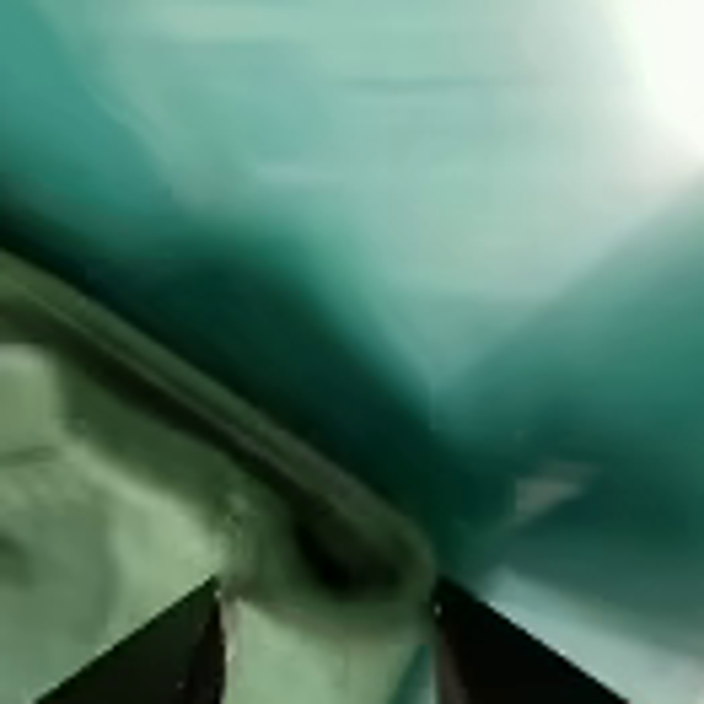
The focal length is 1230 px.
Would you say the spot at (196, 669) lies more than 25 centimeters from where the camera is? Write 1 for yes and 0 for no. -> 0
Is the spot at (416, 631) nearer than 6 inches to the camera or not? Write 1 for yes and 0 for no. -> 0
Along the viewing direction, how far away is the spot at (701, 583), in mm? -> 181 millimeters
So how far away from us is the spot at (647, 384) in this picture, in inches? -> 6.7 inches
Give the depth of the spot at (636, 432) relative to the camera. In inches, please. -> 6.9 inches
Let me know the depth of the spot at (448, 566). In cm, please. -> 20.9 centimeters
